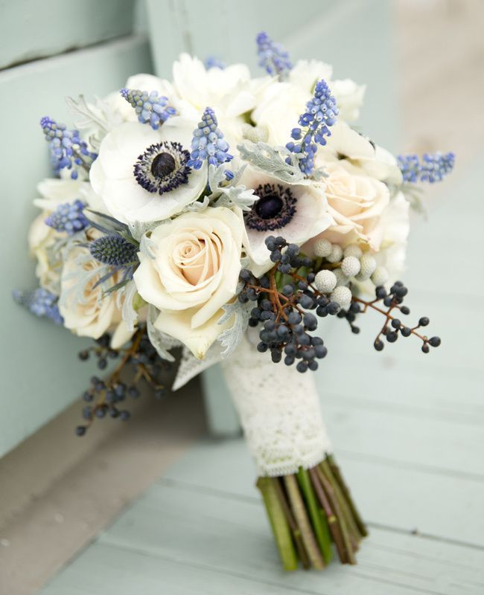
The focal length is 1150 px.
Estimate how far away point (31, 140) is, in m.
0.712
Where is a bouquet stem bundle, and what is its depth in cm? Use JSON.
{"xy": [312, 515], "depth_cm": 70.3}
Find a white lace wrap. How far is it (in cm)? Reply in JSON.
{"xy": [275, 412], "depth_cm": 70.0}
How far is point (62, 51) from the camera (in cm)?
74.1
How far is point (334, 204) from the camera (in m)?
0.642
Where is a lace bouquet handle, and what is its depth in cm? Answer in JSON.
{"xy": [293, 461], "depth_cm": 69.8}
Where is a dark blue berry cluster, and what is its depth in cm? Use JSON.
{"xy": [308, 304], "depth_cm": 60.8}
